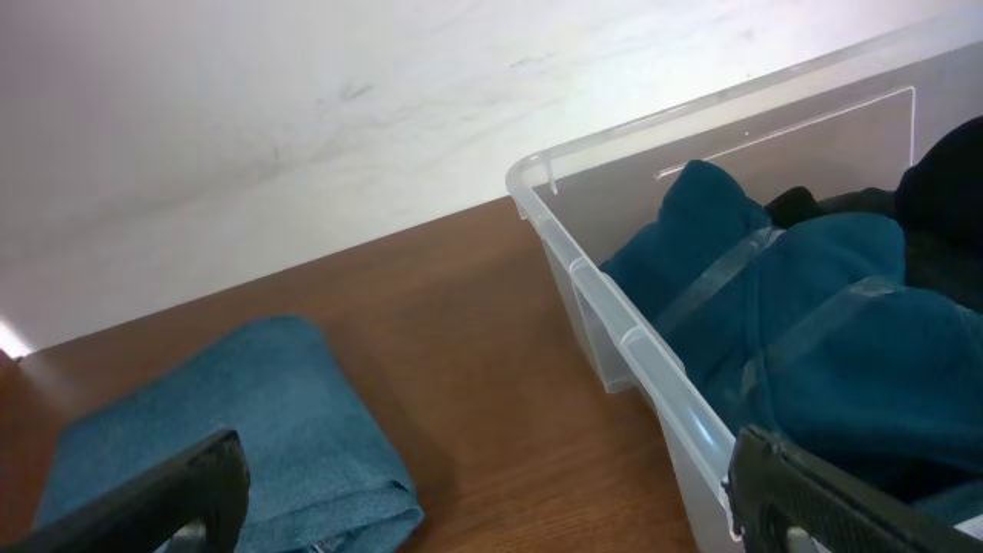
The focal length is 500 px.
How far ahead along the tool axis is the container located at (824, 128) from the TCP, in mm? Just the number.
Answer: 272
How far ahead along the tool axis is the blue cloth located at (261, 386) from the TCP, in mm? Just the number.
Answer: 195
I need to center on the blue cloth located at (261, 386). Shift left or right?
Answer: left
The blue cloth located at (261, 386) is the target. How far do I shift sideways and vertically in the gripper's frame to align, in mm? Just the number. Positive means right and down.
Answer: [-155, +139]
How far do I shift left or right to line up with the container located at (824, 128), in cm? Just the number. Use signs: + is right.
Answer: +22.2
